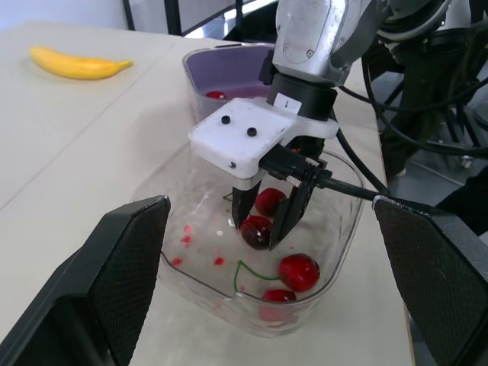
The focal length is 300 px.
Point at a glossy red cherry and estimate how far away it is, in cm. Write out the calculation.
Pixel: (256, 228)
Edge pixels: (252, 247), (258, 215)
Span in the image = √((258 - 252)² + (247 - 215)²) = 33 px
Real span ≈ 2.8 cm
Distance = focal length × real span / span in the image = 300 × 2.8 / 33 = 25.5 cm
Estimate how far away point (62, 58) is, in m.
0.497
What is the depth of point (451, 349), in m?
0.064
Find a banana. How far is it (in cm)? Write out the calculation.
Pixel: (59, 64)
Edge pixels: (32, 59), (118, 72)
Span in the image = √((118 - 32)² + (72 - 59)²) = 87 px
Real span ≈ 15.2 cm
Distance = focal length × real span / span in the image = 300 × 15.2 / 87 = 52.4 cm
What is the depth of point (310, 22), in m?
0.180
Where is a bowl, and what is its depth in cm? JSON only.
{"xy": [203, 247], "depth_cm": 27.4}
